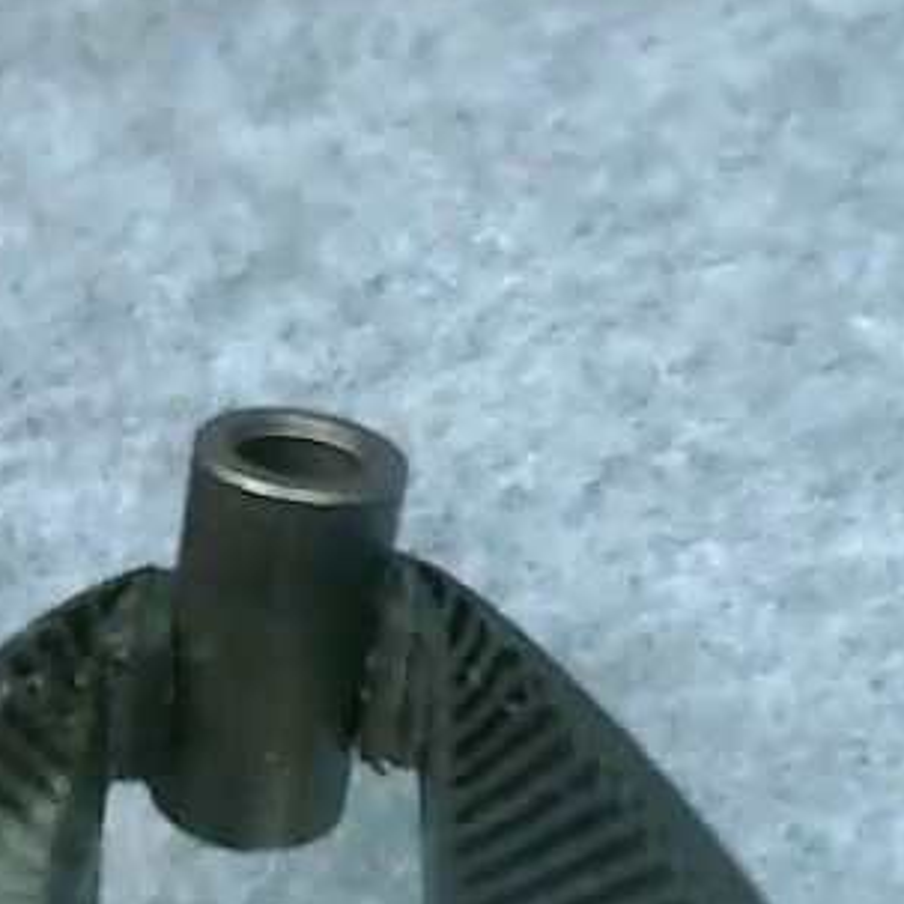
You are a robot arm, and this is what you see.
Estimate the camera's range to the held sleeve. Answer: 11 cm
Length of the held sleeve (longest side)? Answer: 4 cm
